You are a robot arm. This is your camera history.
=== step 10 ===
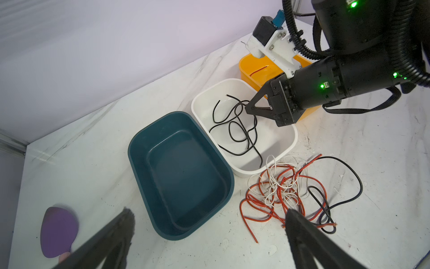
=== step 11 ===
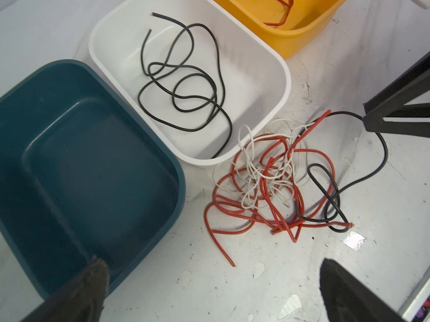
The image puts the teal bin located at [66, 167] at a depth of 28.5 centimeters.
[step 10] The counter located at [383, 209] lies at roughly 27.7 centimeters from the camera.
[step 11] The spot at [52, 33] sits 35.2 centimeters from the camera.
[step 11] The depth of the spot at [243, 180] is 27.3 centimeters.
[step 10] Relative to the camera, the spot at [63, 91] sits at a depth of 47.3 centimeters.
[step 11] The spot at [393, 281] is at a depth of 23.9 centimeters.
